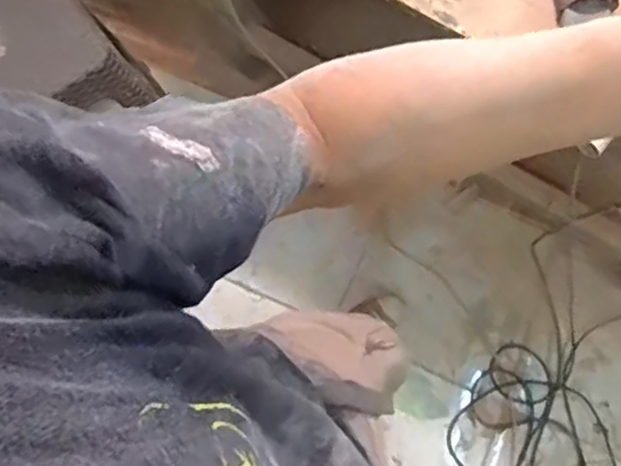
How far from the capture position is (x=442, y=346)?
1402 millimetres

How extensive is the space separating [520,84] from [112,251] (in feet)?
0.662

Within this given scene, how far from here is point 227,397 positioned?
0.978ft

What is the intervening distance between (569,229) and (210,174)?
1.221 m

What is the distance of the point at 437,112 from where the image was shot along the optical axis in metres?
0.320

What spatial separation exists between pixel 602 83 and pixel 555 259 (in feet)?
3.733

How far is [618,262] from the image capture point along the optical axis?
1326mm

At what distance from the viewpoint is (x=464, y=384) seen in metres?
1.386

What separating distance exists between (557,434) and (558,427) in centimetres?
1.5

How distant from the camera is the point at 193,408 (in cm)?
26.5

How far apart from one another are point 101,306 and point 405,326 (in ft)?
4.070

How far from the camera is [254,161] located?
0.961 feet

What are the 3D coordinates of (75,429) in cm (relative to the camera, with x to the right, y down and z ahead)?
(-6.5, 5.4, 20.6)

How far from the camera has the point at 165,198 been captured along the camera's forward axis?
0.256 m

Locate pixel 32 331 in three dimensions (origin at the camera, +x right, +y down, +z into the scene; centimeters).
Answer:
(-7.7, 2.6, 20.2)

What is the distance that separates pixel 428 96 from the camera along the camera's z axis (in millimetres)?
317

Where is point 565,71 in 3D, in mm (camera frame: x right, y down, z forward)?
(127, -80, 297)

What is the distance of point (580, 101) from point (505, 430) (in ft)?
3.910
